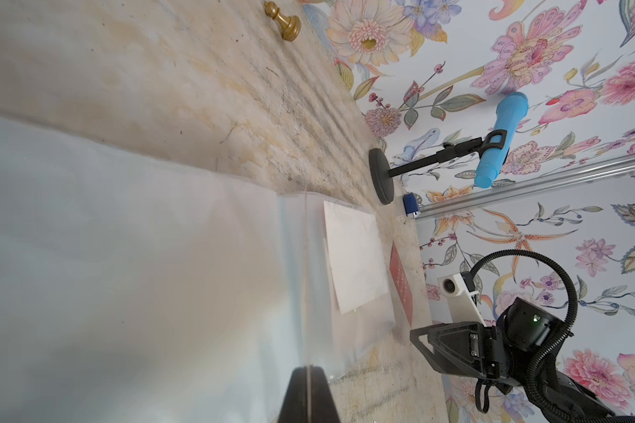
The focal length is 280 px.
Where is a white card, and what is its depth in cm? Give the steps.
Position in the image: (356, 256)
Edges: (346, 207), (365, 302)
Span in the image = √((365 - 346)² + (302 - 207)²) = 97 px
Physical span ≈ 9.4 cm
Depth = focal length × physical span / span in the image = 280 × 9.4 / 97 = 27.1 cm
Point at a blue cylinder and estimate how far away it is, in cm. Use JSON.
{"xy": [514, 106], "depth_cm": 49.8}
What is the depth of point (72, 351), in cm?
10.3
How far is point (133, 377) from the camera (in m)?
0.12
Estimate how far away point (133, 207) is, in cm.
13.3
